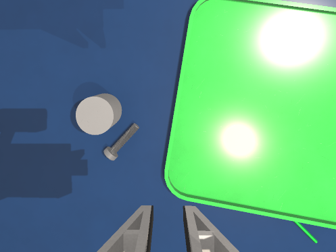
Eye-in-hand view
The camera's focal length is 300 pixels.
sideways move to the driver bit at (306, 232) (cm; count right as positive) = +18
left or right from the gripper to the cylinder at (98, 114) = left
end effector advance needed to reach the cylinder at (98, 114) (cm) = 22
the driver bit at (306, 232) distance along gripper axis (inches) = 10
